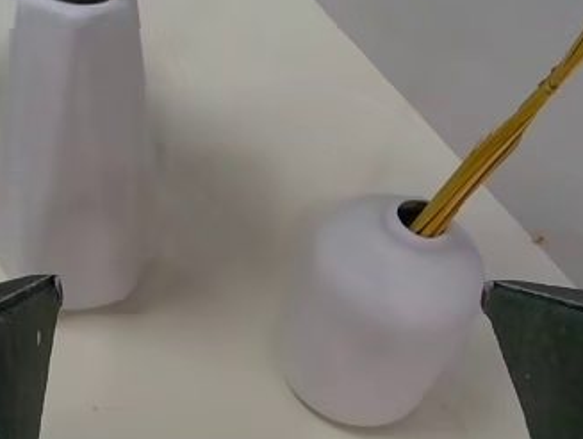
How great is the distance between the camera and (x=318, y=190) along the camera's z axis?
0.40 meters

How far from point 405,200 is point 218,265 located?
114 mm

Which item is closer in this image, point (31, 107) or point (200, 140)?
point (31, 107)

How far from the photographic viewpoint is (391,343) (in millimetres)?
257

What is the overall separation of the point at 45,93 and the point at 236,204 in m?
0.15

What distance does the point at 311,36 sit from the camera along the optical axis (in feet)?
1.69

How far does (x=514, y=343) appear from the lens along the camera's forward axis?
10.1 cm

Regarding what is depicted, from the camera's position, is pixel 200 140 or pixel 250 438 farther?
pixel 200 140

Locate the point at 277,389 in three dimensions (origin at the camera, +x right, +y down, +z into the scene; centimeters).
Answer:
(-0.6, 7.3, 30.3)

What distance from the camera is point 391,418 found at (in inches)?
11.55

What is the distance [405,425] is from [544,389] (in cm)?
22.7

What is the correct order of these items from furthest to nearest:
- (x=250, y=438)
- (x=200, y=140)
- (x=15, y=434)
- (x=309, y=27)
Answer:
1. (x=309, y=27)
2. (x=200, y=140)
3. (x=250, y=438)
4. (x=15, y=434)

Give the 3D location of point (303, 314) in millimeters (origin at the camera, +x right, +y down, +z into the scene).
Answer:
(5, 37, 279)

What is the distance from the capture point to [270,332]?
12.69 inches

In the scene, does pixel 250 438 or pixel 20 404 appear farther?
pixel 250 438

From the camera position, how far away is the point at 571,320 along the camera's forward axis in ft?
0.28

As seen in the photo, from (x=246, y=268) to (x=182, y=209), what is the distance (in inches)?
1.88

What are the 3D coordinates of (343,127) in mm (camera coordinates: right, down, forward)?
(31, -58, 447)

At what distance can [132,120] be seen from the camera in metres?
0.25

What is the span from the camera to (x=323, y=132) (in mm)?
438

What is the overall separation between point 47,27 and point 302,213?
0.629 ft

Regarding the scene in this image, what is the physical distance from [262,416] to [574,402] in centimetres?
22.1

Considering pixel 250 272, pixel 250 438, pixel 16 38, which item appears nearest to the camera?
pixel 16 38
